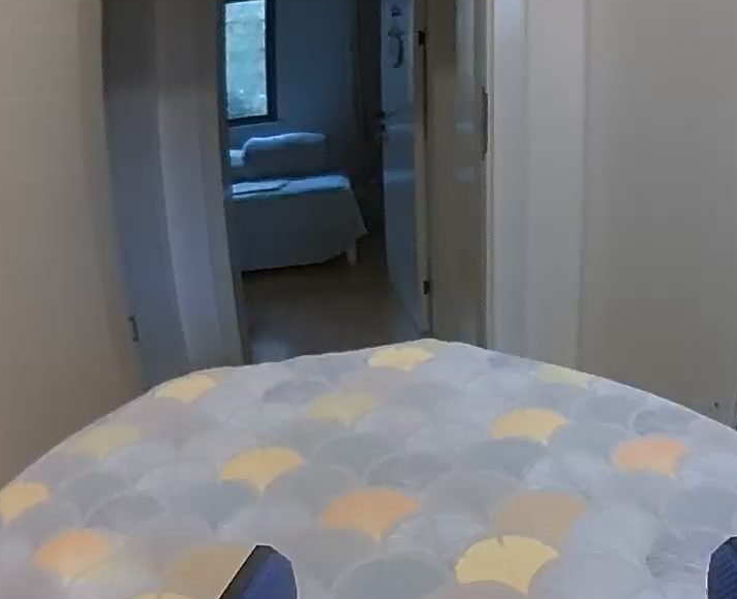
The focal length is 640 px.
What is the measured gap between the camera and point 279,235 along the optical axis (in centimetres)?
390.2

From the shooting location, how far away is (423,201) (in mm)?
2664

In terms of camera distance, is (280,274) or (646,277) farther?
(280,274)

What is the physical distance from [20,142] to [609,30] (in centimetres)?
99.1

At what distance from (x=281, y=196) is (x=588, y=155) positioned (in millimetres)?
2907

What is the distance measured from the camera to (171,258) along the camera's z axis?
94.57 inches

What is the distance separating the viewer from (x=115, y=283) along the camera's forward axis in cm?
130.1

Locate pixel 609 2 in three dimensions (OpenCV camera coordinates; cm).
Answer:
(39.5, -54.4, 98.2)

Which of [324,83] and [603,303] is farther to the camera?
[324,83]

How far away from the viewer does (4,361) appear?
80.9cm

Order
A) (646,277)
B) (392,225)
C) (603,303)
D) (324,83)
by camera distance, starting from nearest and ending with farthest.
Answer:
(646,277), (603,303), (392,225), (324,83)

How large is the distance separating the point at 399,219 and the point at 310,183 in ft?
3.702

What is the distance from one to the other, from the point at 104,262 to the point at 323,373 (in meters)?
0.834

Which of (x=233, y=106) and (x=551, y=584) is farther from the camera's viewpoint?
(x=233, y=106)

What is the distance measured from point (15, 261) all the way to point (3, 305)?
2.99 inches

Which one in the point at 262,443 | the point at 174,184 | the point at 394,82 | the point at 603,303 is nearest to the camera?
the point at 262,443

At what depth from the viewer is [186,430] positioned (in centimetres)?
48.4

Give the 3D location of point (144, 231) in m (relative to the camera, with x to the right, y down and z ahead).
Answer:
(-0.876, -0.280, 2.352)

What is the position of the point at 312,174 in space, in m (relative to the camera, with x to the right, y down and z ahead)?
(-0.444, -0.947, 4.749)

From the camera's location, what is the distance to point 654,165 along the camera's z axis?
88.3 cm

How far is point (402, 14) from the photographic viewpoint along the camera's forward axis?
104.64 inches

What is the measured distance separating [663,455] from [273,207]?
3.635 m

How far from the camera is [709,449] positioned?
38.7 centimetres
